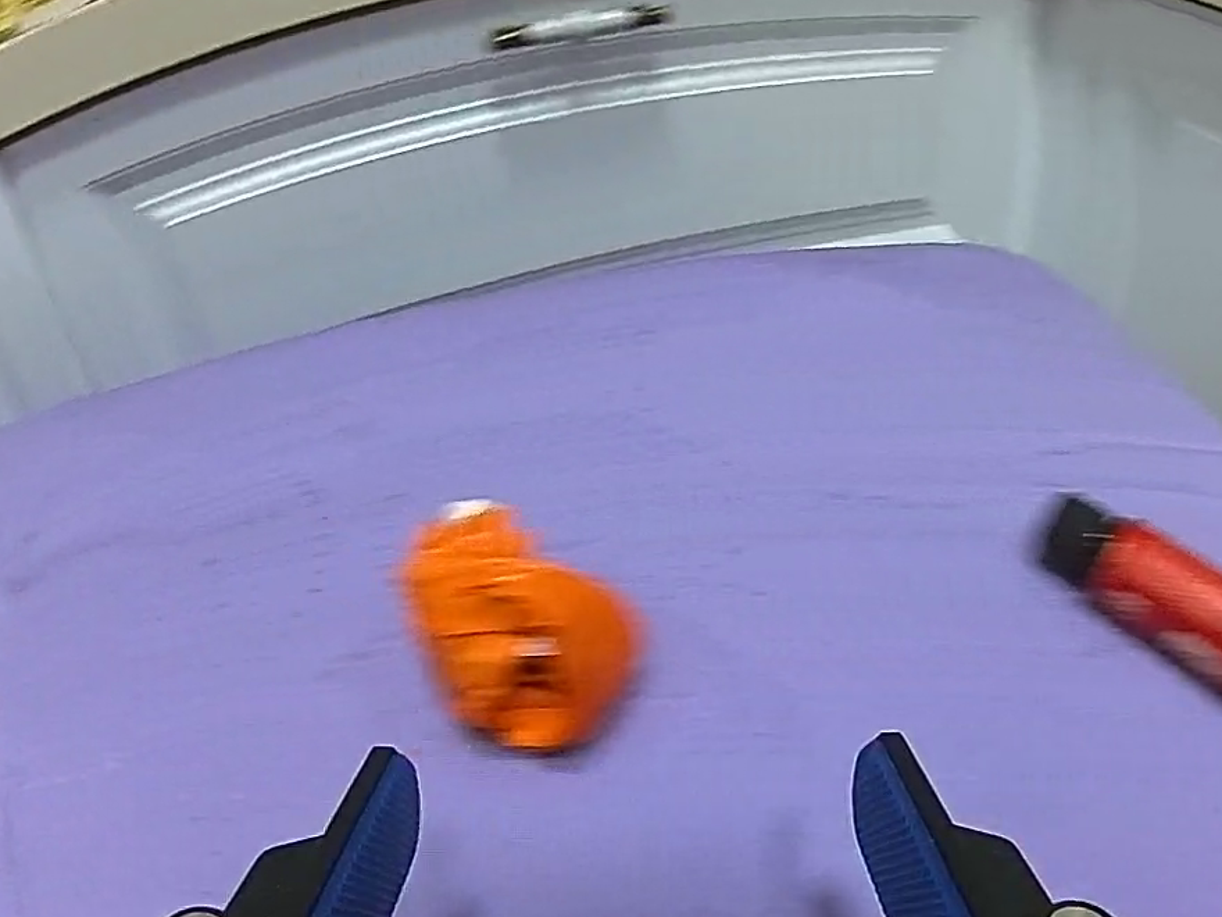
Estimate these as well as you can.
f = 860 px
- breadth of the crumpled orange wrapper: 3.9 cm.
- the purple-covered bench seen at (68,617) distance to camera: 22.9 cm.
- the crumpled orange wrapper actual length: 5.7 cm.
